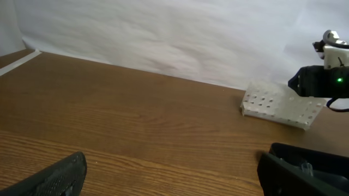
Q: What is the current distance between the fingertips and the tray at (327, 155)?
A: about 38.9 cm
